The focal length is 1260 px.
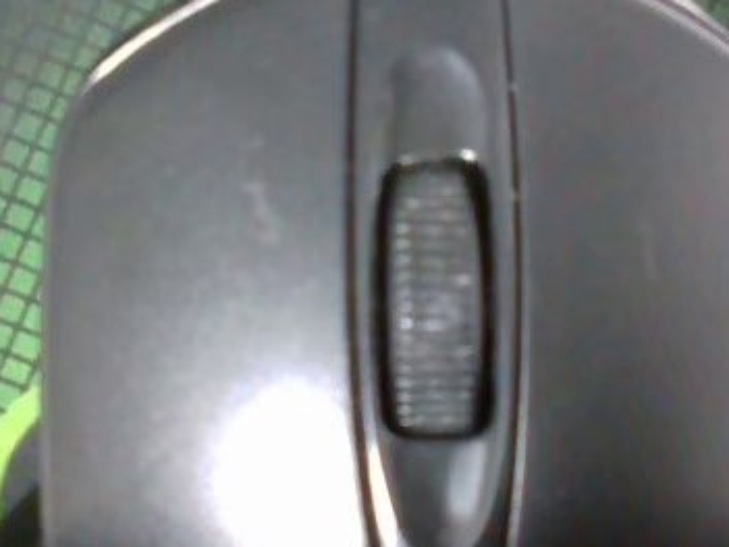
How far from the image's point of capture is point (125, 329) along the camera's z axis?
83mm

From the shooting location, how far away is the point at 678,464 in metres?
0.082

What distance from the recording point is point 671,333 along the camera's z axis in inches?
3.25

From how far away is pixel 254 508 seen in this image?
8.0 centimetres

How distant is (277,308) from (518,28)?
2.5 cm

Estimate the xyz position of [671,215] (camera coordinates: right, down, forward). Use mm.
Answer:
(21, -4, 84)

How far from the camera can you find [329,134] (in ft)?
0.271

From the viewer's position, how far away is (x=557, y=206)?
8.2 cm

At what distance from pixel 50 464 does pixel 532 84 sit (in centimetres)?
4.1

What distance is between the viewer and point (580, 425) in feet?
0.263

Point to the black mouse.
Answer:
(426, 356)

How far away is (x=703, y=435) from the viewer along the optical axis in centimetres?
8.2

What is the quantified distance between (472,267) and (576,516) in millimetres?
17

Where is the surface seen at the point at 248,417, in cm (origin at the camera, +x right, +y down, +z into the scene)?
(-0.7, 0.9, 8.1)
